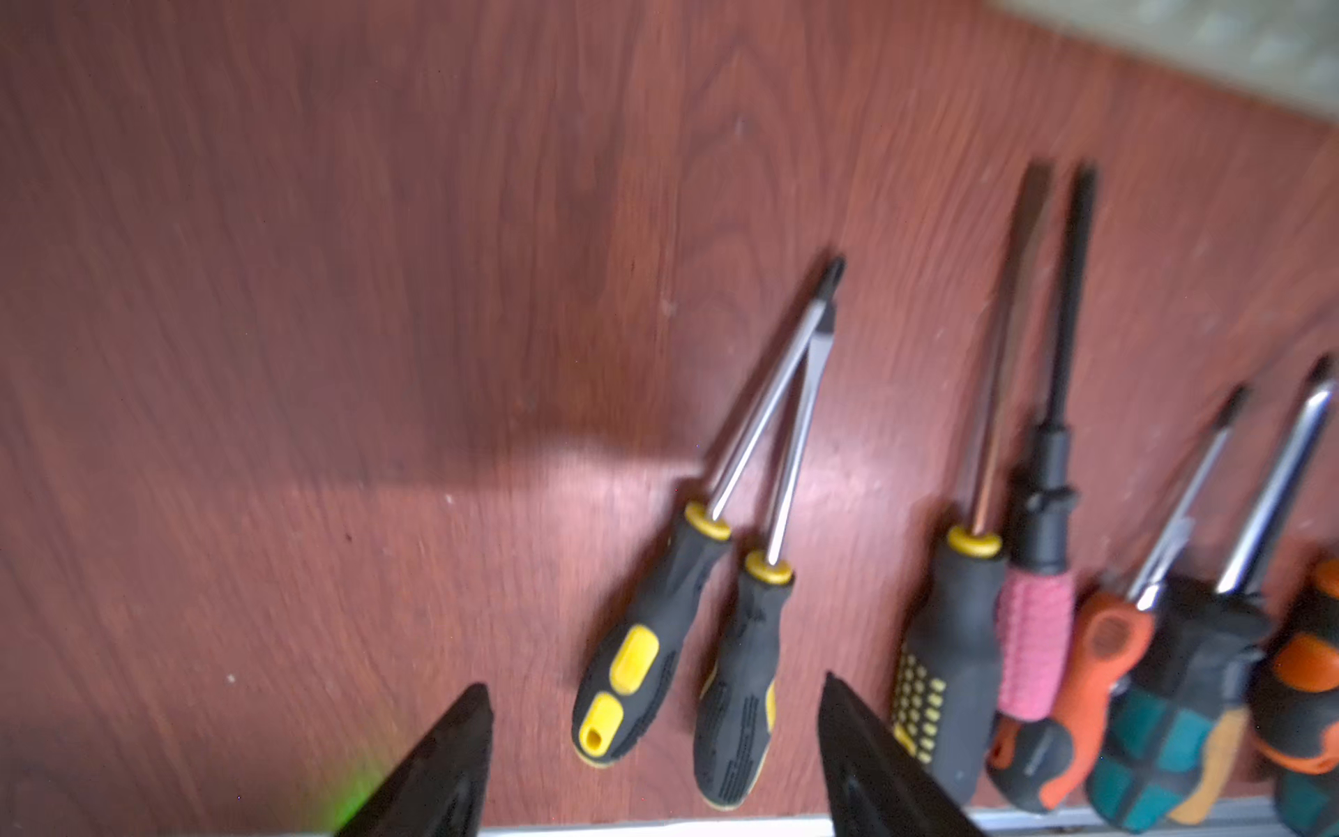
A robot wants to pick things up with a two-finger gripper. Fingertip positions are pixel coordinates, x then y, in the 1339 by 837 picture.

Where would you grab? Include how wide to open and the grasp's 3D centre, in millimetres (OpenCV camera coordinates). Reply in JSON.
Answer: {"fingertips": [[869, 622], [1075, 587]], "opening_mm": 73, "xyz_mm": [107, 58, 161]}

